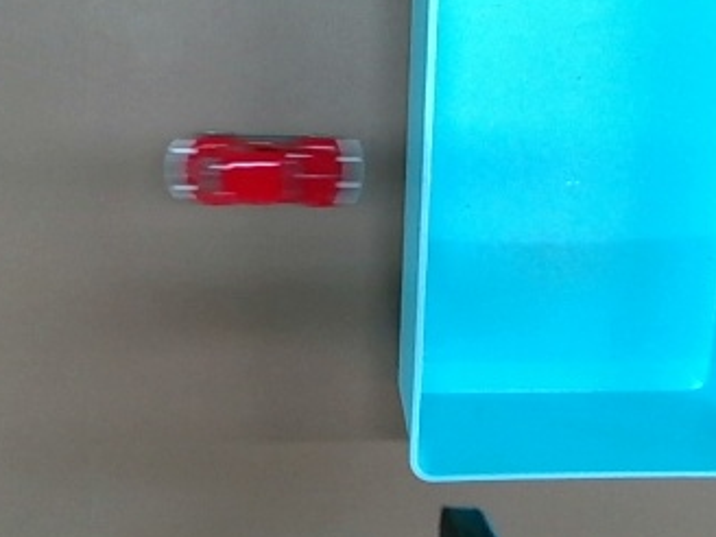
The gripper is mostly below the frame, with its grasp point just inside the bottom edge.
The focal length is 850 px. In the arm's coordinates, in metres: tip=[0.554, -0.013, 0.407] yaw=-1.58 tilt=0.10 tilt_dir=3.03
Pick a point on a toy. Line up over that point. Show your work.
Toy: pixel (263, 169)
Where the gripper would land: (236, 190)
Error right in the image: about 0.017 m
Error up in the image: about 0.013 m
Image right, in the arm's axes = (cos(yaw), sin(yaw)) = (cos(-1.58), sin(-1.58)) = (-0.009, -1.000)
Image up, in the arm's axes = (-sin(yaw), cos(yaw)) = (1.000, -0.009)
Move = error right * image right + error up * image up = 0.017 * (-0.009, -1.000) + 0.013 * (1.000, -0.009) = (0.013, -0.017) m
New position = tip + move = (0.554, -0.013) + (0.013, -0.017) = (0.567, -0.030) m
Distance to move = sqrt(0.013^2 + (-0.017)^2) = 0.021 m
Lined up before moving (within 0.02 m)? 0.021 >= 0.02, so no
